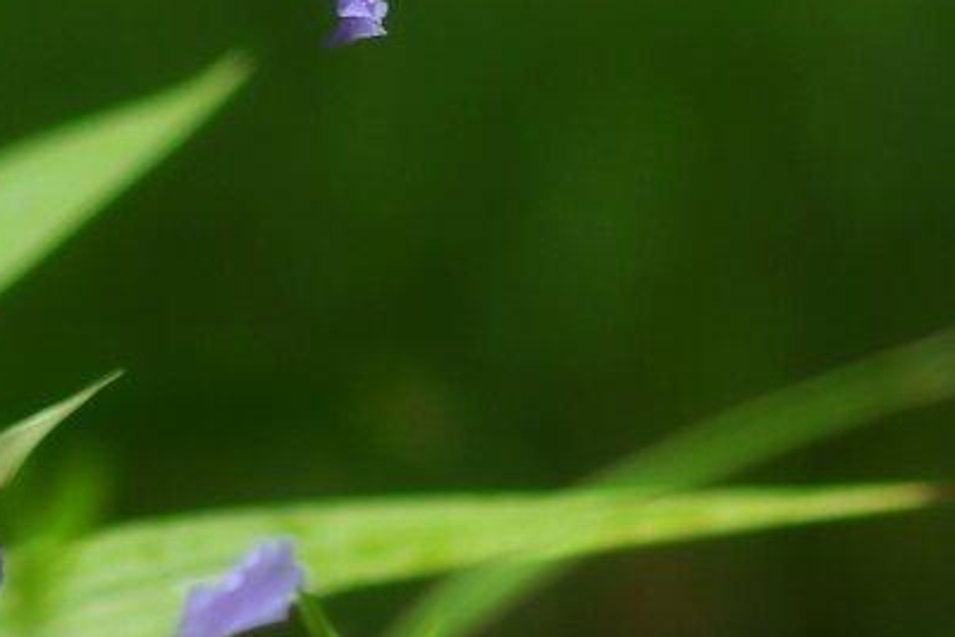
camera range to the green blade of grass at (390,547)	0.516 meters
